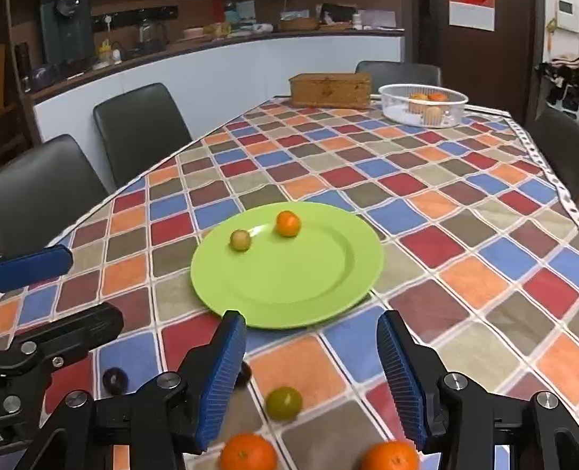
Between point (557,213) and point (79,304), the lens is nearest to point (79,304).
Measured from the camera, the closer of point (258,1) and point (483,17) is point (483,17).
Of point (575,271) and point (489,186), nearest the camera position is point (575,271).
